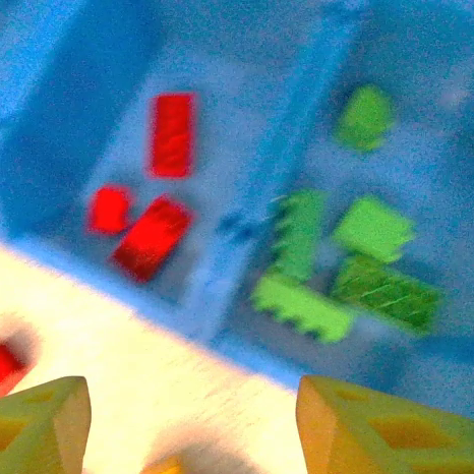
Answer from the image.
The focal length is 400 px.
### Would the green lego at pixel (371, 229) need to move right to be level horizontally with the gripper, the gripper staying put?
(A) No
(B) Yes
(A)

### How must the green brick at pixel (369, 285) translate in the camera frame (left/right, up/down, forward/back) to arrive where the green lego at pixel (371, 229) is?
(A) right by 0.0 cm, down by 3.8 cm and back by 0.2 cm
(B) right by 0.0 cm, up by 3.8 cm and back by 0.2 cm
(B)

